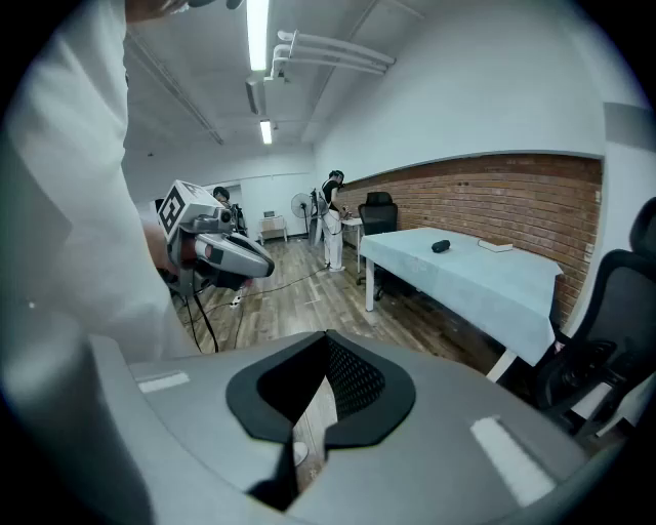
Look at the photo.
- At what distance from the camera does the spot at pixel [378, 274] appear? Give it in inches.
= 71.3
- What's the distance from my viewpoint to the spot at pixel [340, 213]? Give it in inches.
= 81.4
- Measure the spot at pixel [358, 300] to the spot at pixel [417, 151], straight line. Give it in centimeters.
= 164.0
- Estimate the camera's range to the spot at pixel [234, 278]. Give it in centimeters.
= 21.4
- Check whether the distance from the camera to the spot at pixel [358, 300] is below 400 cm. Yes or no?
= Yes.
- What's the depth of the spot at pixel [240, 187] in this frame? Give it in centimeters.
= 392.4
